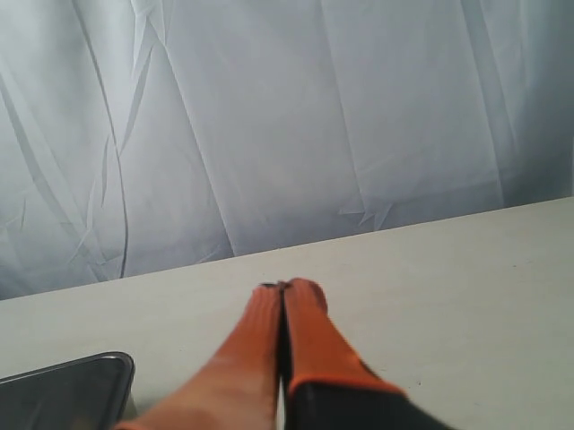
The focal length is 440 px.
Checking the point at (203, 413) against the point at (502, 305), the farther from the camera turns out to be the point at (502, 305).
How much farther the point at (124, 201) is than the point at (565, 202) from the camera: 0.160 metres.
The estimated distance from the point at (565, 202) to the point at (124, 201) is 0.702 metres.
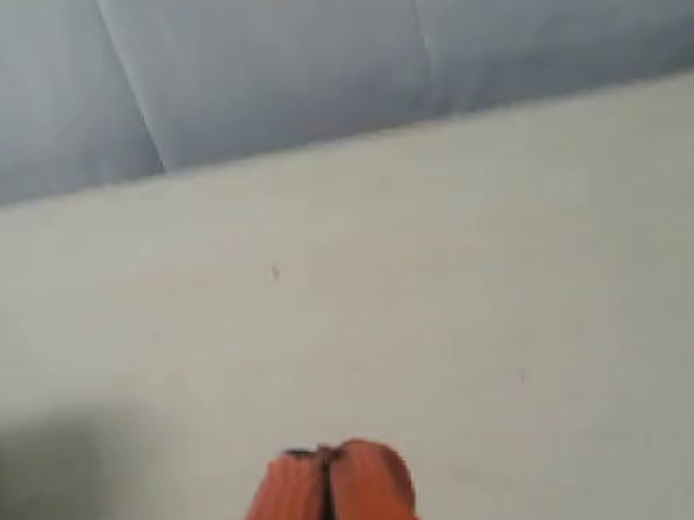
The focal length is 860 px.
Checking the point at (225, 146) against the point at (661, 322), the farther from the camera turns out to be the point at (225, 146).
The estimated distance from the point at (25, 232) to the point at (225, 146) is 0.196 metres.
